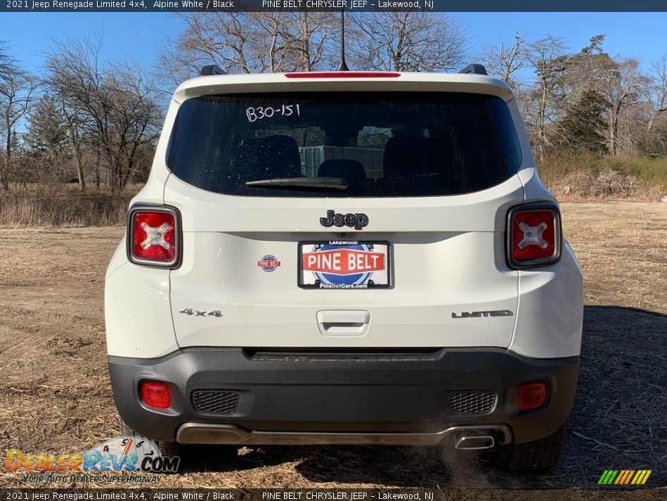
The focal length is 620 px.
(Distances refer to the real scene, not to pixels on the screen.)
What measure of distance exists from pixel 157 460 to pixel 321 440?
99 centimetres

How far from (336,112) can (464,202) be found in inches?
25.2

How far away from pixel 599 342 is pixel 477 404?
3.41 metres

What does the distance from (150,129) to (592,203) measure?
20952 mm

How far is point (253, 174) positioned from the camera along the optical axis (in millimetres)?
2462

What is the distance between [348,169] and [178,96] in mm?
780

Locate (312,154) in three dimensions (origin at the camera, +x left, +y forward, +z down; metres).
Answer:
(0.09, 2.61, -0.40)

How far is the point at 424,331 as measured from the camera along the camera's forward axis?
2.36 meters

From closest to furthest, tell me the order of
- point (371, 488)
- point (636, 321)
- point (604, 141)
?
point (371, 488) < point (636, 321) < point (604, 141)

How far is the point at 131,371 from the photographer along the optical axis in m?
2.48

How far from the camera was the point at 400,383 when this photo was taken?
2.34 m

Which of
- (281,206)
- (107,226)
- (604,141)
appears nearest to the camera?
(281,206)

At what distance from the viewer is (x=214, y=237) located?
7.87ft

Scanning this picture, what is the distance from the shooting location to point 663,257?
10.1 meters

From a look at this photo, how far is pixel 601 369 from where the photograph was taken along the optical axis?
15.2ft

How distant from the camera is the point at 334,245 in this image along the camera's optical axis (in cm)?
239

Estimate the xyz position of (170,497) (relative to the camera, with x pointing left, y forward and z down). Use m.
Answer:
(0.74, 2.82, 1.12)

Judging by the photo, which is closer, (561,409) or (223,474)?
(561,409)

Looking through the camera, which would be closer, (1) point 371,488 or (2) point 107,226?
(1) point 371,488

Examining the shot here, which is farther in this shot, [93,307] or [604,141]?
[604,141]

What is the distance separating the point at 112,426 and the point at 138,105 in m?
28.8

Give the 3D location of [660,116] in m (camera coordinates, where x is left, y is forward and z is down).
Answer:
(-24.98, 47.25, -10.23)

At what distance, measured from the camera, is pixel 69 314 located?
6.21 m
